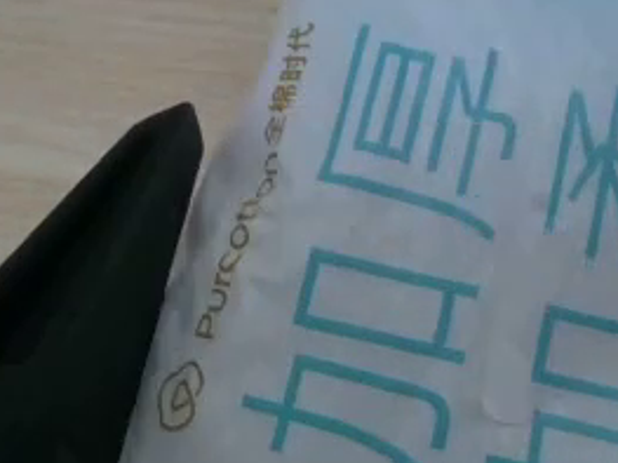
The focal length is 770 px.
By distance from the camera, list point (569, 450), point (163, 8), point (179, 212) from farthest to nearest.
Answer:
point (163, 8), point (179, 212), point (569, 450)

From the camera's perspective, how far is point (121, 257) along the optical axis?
0.092m

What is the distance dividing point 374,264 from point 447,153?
16mm

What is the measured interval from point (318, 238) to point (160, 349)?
0.024 meters

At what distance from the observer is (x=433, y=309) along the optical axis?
0.306ft

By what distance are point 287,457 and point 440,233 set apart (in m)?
0.031

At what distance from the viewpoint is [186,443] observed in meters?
0.097

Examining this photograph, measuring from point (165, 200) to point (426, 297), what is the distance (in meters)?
0.037

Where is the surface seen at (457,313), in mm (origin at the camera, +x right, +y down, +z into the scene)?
(18, 10, 93)

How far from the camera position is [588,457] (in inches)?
3.42

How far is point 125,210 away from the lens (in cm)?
9.8

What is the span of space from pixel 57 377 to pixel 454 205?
46 mm

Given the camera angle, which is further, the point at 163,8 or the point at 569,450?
the point at 163,8

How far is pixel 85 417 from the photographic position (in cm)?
8.6

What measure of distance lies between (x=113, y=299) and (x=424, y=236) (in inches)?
1.41

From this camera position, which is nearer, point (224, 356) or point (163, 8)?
point (224, 356)

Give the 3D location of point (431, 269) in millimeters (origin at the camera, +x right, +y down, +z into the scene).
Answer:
(15, 5, 93)

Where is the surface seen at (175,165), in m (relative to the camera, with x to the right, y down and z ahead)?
(-0.017, -0.009, 0.108)

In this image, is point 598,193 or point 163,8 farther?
point 163,8

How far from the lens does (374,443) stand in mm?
92

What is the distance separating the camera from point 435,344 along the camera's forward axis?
0.092 meters

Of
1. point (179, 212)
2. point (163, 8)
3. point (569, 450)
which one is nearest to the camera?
point (569, 450)

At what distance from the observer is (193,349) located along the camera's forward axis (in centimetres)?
10.0
